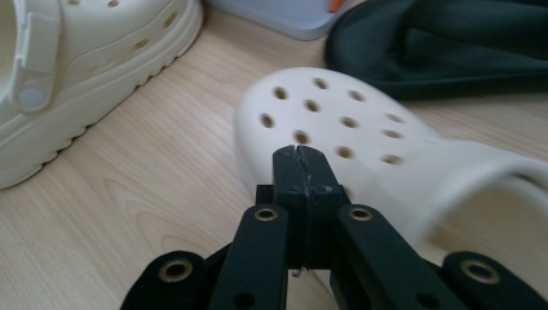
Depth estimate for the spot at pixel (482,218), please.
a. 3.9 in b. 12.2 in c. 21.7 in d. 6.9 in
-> d
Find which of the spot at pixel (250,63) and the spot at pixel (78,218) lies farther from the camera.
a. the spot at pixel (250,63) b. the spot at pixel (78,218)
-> a
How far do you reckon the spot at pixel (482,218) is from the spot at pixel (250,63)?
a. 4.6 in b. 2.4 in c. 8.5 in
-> c
